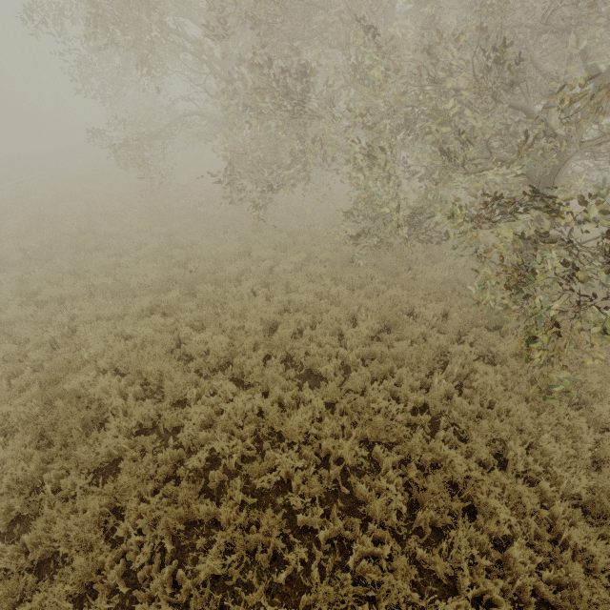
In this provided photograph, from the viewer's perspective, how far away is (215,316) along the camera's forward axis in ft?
25.9

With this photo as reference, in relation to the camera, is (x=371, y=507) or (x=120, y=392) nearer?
(x=371, y=507)

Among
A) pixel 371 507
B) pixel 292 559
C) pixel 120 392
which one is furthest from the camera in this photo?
pixel 120 392

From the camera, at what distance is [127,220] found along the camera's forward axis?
43.7 ft

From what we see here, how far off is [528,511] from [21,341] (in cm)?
1067

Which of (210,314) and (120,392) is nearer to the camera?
(120,392)

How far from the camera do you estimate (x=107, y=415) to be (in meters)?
5.73

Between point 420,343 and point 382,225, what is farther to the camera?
point 382,225

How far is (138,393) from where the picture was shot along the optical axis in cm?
638

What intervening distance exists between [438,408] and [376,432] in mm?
1338

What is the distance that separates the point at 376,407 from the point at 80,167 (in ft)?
90.3

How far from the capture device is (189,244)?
39.9 feet

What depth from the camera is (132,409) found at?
19.2 feet

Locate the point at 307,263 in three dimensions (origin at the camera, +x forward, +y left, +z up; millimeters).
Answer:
(10836, -85, 1473)

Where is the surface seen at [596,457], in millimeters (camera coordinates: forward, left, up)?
(5289, -5049, -2653)

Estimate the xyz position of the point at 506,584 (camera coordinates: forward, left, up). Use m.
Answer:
(3.84, -2.54, -3.52)

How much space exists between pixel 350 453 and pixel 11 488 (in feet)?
17.7

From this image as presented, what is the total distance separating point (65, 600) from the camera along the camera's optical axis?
373cm

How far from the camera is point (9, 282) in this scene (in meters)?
9.55

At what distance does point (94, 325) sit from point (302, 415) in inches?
243

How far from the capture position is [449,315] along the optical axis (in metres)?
8.37

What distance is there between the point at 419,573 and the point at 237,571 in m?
2.46

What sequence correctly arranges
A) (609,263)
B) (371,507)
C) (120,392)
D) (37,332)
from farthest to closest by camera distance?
(37,332) → (120,392) → (371,507) → (609,263)
